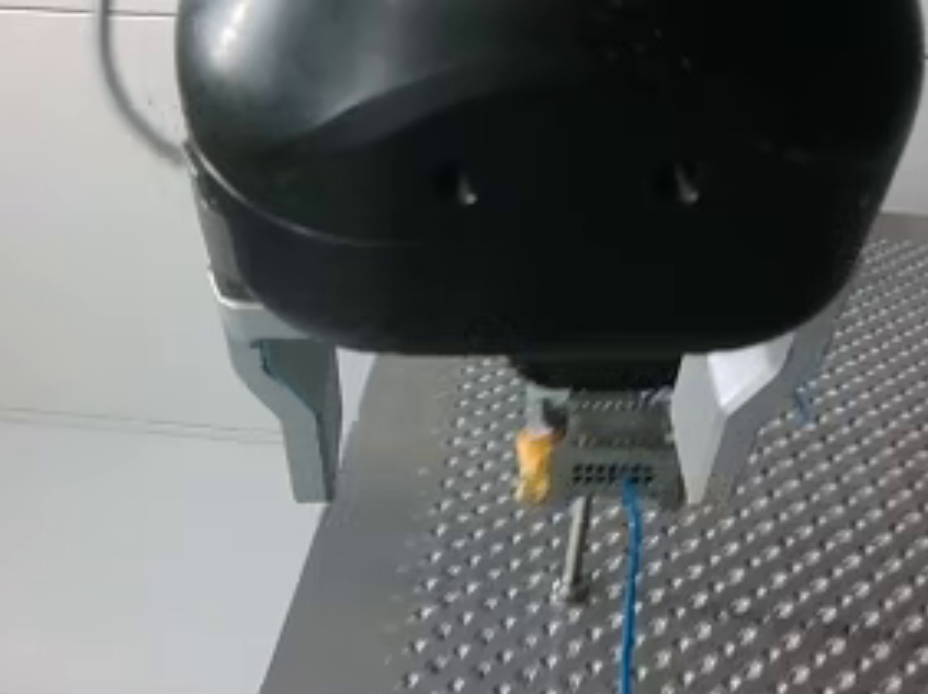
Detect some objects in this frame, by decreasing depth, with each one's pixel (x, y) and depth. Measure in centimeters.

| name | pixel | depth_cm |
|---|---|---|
| silver metal rod | [570, 587] | 48.3 |
| orange plastic part | [534, 448] | 36.2 |

